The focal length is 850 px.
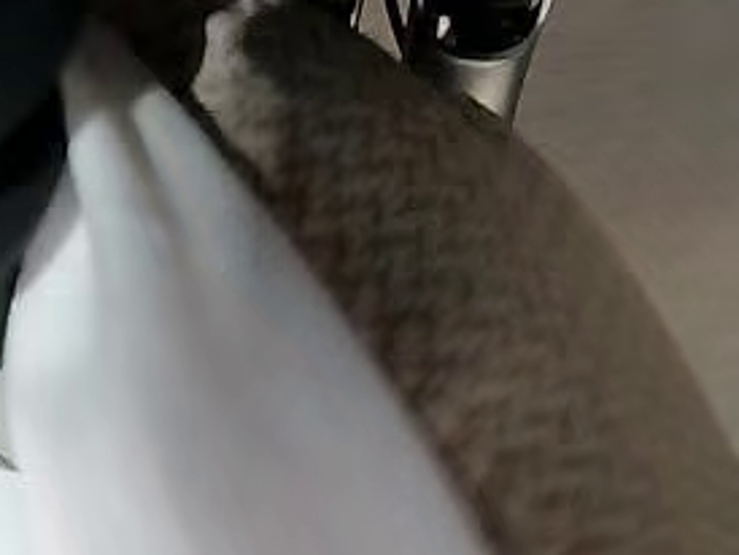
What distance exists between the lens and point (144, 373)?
69 mm

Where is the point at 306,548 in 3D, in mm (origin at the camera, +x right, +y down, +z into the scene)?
(-5, 22, 67)

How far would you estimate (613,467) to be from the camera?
3.23 inches

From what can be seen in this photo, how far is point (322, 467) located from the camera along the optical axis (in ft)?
0.229

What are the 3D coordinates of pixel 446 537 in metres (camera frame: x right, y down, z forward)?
(0.006, 0.021, 0.070)

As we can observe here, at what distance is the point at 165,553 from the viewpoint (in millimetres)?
67

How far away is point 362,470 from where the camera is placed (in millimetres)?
70

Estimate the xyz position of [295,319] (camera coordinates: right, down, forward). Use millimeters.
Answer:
(-6, 3, 73)

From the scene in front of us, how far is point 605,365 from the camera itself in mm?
88

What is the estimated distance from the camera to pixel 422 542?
6.9 cm

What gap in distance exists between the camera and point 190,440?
0.068 metres

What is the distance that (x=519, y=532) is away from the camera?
73 millimetres
